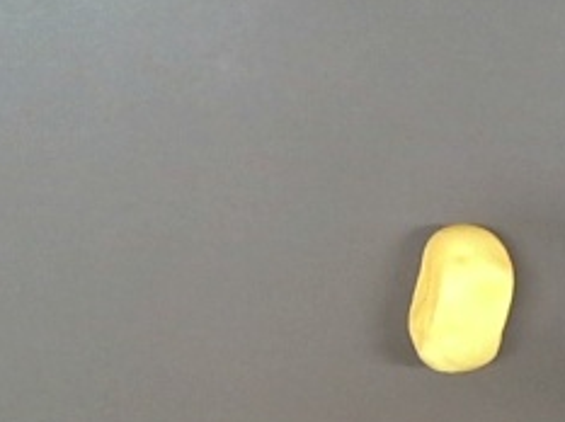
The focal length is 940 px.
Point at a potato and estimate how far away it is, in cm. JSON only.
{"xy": [461, 297], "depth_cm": 56.2}
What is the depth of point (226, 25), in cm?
58.2
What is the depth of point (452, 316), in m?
0.566
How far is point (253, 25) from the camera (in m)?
0.582
